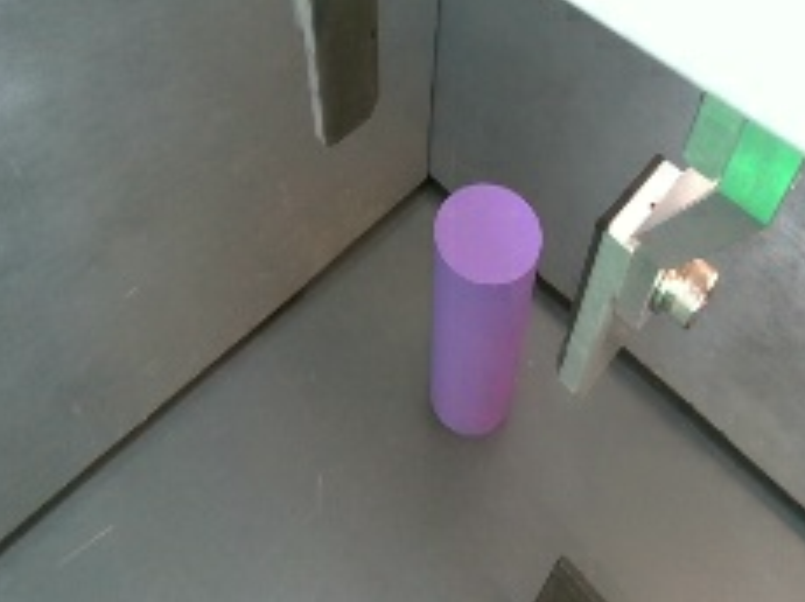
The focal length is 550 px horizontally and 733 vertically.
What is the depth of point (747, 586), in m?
0.28
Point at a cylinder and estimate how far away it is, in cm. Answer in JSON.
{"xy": [488, 239], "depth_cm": 25.3}
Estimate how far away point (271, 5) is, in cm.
34.3
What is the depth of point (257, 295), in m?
0.34
